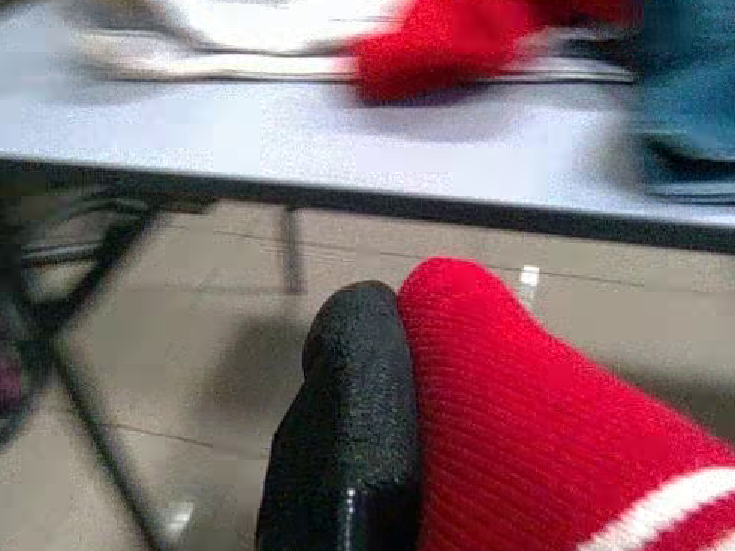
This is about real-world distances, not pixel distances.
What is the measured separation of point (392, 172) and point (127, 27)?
22.5cm

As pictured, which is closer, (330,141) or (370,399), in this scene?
(370,399)

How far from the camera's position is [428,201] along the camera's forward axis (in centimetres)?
31.7

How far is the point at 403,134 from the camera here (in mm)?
364

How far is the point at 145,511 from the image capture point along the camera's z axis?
0.801 meters

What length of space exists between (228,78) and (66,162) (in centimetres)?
12.9

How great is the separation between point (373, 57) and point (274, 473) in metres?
0.353

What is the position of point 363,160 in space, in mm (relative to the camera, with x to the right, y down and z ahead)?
(-3, -65, 346)

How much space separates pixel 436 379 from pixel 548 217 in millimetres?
256

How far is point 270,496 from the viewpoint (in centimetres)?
6.5

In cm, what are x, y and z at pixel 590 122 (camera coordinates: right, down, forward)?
(13.3, -9.1, 36.3)

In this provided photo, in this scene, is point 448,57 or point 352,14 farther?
point 352,14

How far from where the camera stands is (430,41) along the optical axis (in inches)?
14.87

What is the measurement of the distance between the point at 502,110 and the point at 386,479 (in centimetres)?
35.4

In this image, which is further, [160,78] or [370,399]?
[160,78]

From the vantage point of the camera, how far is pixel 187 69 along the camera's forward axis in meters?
0.425

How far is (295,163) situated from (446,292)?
278 millimetres

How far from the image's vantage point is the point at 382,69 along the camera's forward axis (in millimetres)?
380

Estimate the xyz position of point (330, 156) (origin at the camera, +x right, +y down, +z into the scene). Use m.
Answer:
(-0.022, -0.068, 0.350)

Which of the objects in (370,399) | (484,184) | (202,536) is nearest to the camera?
(370,399)

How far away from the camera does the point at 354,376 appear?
0.218ft

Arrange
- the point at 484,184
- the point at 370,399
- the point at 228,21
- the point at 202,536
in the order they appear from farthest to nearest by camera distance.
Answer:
the point at 202,536
the point at 228,21
the point at 484,184
the point at 370,399

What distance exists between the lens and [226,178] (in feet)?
1.118
